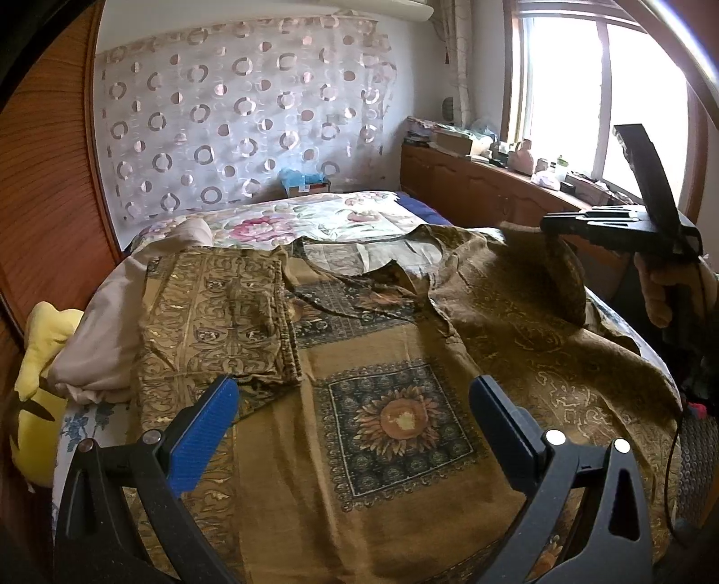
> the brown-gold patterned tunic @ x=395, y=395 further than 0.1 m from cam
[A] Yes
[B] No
[A] Yes
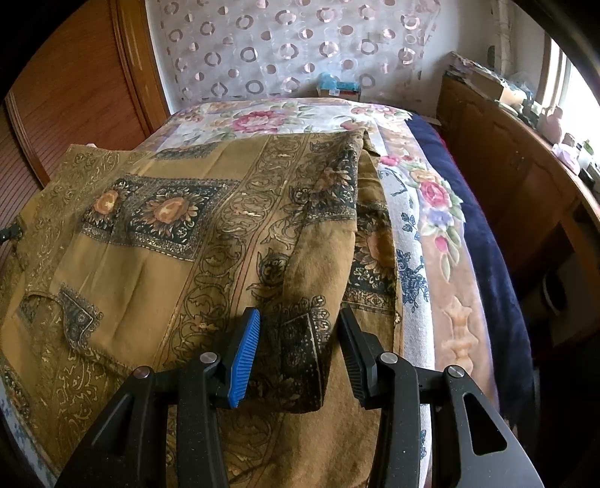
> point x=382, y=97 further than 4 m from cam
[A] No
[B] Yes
[A] No
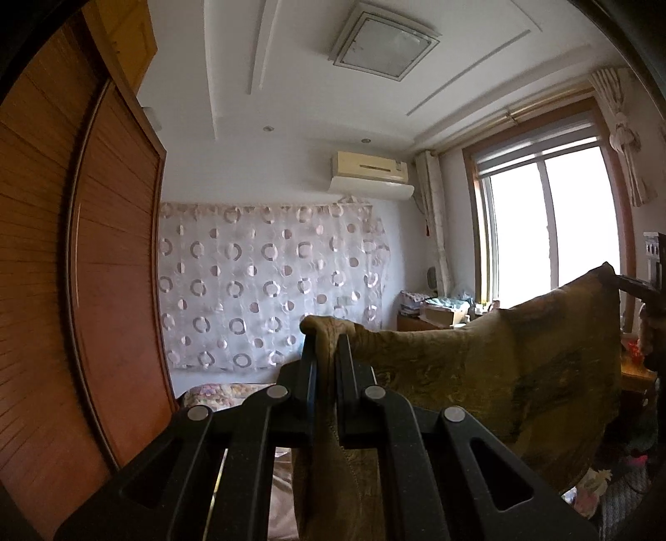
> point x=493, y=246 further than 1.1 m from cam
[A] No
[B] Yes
[B] Yes
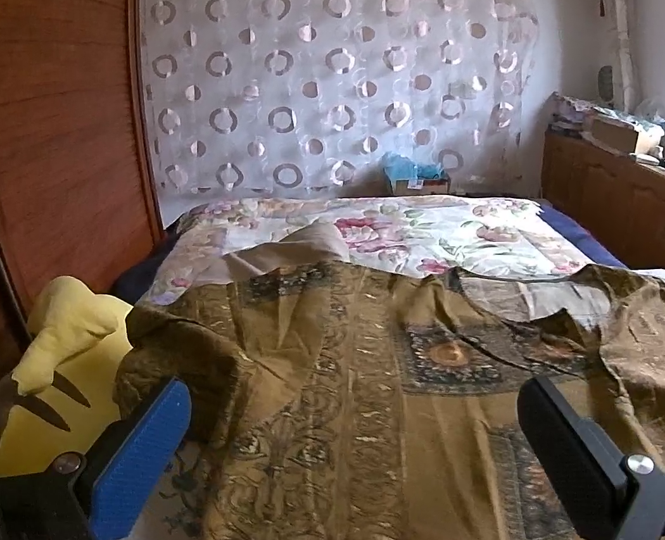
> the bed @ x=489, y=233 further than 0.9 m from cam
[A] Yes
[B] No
[A] Yes
